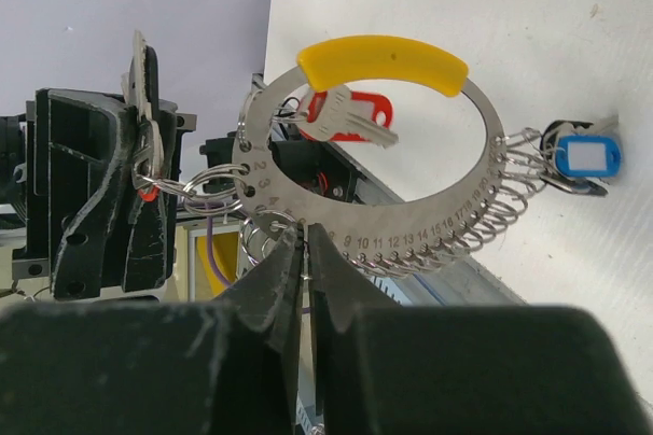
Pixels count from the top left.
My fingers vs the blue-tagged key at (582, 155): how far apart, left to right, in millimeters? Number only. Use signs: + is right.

148

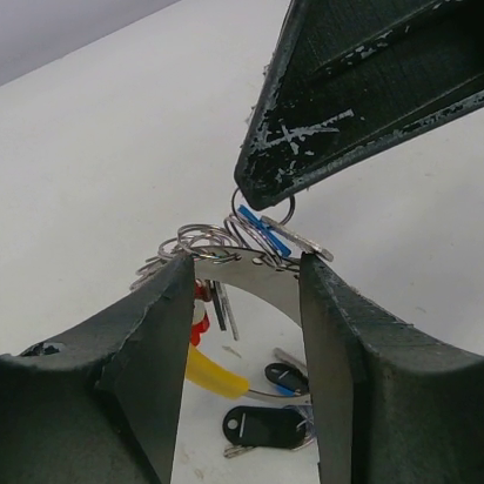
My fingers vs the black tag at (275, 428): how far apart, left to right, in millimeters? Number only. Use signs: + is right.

16

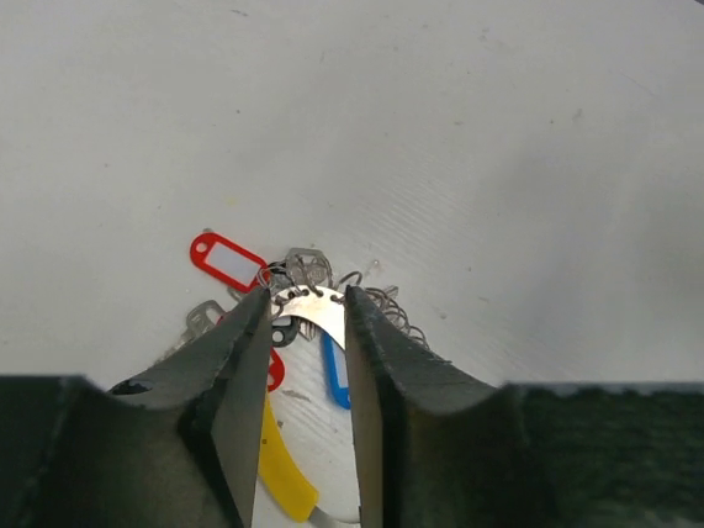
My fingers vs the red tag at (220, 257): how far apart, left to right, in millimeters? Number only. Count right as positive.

-53

